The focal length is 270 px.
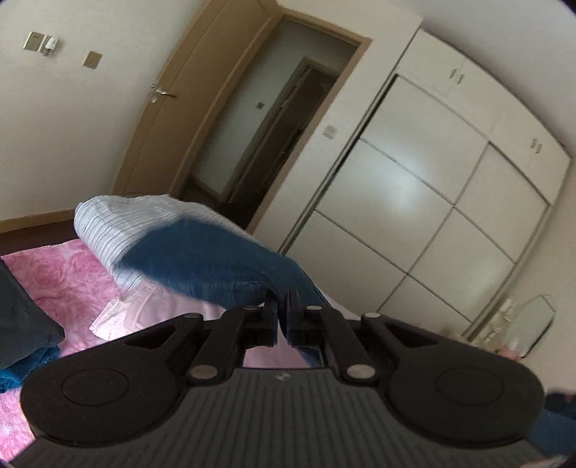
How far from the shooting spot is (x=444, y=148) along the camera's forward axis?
4.466 ft

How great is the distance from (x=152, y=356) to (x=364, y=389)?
5.5 cm

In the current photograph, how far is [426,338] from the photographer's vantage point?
0.074 metres

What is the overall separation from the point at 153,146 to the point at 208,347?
6.491 feet

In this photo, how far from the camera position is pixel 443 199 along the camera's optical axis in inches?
58.11

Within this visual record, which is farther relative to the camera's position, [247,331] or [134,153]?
[134,153]

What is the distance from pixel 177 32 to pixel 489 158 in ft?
6.753

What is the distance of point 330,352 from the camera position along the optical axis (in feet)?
0.238

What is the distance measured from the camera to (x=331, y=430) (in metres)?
0.042

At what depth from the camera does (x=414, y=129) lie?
1.385m

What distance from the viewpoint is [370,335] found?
0.270 ft

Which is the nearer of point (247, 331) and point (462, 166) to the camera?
point (247, 331)

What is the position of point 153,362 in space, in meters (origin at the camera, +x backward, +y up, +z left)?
(-0.059, -0.035, 0.034)

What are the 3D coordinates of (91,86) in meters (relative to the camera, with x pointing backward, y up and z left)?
(-1.027, 0.783, 1.046)

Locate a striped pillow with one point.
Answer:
[119,223]

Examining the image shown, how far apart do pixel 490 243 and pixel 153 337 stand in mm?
1946

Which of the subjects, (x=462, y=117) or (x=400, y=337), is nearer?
(x=400, y=337)

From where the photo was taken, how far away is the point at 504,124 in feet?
3.773
